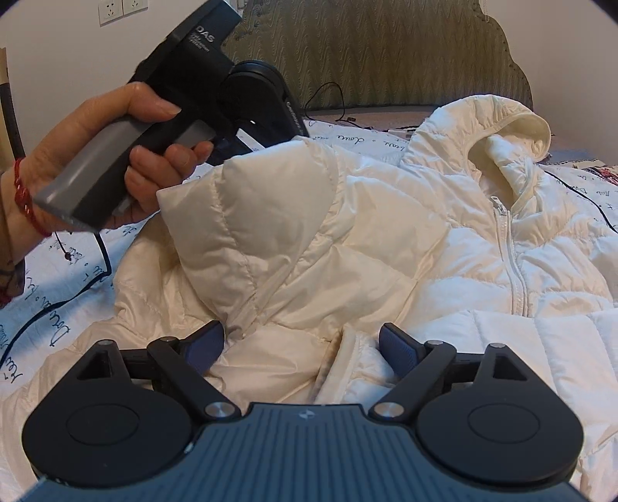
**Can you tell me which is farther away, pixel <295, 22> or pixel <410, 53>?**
pixel <410, 53>

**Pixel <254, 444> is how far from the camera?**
46 millimeters

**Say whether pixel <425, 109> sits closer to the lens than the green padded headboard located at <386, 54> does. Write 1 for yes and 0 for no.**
0

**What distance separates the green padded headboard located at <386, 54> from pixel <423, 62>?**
194 millimeters

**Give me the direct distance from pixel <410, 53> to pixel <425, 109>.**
246 millimeters

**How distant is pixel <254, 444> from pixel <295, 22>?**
1035 millimeters

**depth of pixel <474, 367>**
80 millimeters

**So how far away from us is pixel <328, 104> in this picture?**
905 millimeters

